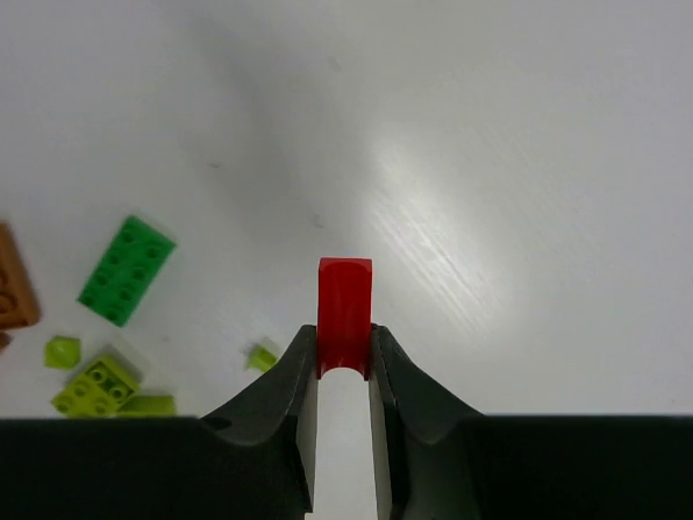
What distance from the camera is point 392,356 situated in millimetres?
109

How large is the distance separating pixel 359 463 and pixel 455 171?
0.689 ft

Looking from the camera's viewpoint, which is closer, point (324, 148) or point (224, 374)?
point (324, 148)

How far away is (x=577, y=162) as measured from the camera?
0.888 ft

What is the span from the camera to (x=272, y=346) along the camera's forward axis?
29.7 cm

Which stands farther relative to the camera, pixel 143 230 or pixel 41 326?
pixel 41 326

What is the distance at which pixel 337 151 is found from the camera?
0.27 metres

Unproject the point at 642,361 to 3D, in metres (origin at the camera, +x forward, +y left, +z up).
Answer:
(0.305, -0.201, -0.069)

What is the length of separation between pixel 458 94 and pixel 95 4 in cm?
20.3

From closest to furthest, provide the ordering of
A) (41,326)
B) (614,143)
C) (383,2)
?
(383,2), (614,143), (41,326)

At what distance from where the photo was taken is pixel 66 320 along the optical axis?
0.29 meters

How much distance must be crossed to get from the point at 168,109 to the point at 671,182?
302mm

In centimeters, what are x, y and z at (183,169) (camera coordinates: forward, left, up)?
(26.8, 9.5, 5.3)

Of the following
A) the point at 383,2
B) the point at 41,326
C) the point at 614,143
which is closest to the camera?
the point at 383,2

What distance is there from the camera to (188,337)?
0.29 m

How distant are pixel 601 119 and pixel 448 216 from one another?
0.10 metres

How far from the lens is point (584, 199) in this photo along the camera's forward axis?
277 mm

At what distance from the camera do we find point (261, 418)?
2.89 inches

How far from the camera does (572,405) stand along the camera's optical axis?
31.2cm

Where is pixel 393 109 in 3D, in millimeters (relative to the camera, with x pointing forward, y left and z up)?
(262, -27, 86)

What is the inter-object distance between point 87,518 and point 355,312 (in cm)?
10.9

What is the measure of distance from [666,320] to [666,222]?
67mm

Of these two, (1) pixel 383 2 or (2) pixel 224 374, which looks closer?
(1) pixel 383 2
